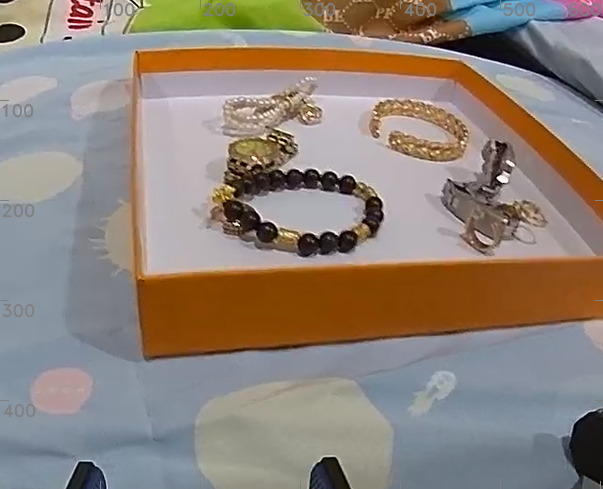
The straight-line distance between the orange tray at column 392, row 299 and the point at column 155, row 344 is 74 millimeters.
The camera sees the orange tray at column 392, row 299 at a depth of 175 millimeters.
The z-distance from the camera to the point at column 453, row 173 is 291 millimeters.
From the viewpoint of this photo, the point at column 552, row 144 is 277 millimeters away.
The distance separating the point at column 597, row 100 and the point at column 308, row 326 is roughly 404 millimeters.
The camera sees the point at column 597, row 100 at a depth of 443 millimeters.
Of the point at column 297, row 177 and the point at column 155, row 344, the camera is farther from the point at column 297, row 177.
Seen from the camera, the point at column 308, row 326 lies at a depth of 174 millimeters.
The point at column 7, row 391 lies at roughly 150 millimeters from the camera.
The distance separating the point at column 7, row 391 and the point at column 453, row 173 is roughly 233 millimeters.
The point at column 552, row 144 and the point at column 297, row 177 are 138 millimeters apart.
